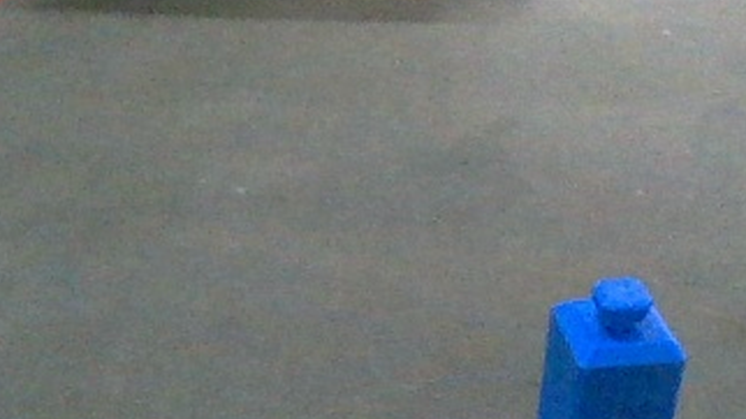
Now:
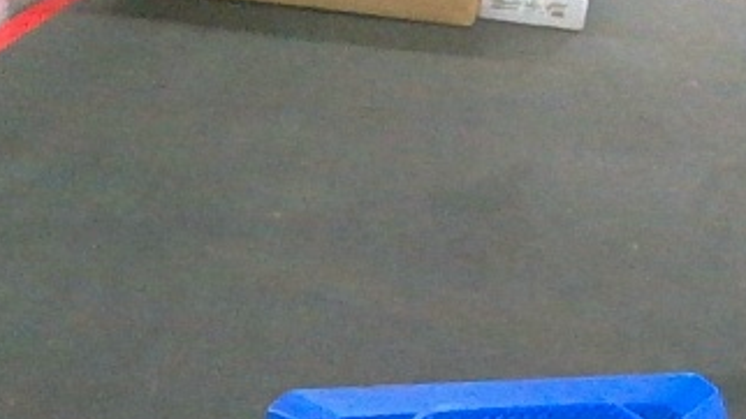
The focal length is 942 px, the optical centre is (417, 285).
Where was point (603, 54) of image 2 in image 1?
[568, 11]
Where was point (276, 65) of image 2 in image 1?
[223, 45]
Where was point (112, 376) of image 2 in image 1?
[67, 376]
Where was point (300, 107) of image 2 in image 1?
[253, 83]
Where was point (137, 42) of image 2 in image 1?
[70, 33]
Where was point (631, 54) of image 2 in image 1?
[596, 9]
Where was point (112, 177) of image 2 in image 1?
[51, 166]
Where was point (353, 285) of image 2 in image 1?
[335, 256]
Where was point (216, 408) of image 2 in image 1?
[193, 401]
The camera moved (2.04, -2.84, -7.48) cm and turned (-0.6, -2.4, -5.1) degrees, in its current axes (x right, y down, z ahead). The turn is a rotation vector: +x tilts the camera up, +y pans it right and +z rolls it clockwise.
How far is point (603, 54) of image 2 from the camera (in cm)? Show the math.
Match in image 1: (568, 11)
Lens distortion: small
With the camera's turn undone = (568, 11) rotated by (0.6, 2.4, 5.1) degrees = (634, 14)
Disparity in y = 14 − 54 = -40 px
Pixels from centre = 14 − 285 = -271 px
Depth = (focal length × move down − pixels from centre × move ahead) ÷ disparity = (942 × (-2.84) − (-271) × (-7.48)) ÷ (-40) = (-2675.28 − 2027.08) ÷ (-40) = -4702.36 ÷ (-40) = 117.6 cm
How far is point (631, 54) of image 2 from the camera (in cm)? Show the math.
Match in image 1: (596, 9)
Lens distortion: small
With the camera's turn undone = (596, 9) rotated by (0.6, 2.4, 5.1) degrees = (662, 15)
Disparity in y = 15 − 54 = -39 px
Pixels from centre = 15 − 285 = -270 px
Depth = (focal length × move down − pixels from centre × move ahead) ÷ disparity = (942 × (-2.84) − (-270) × (-7.48)) ÷ (-39) = (-2675.28 − 2019.6) ÷ (-39) = -4694.88 ÷ (-39) = 120.4 cm
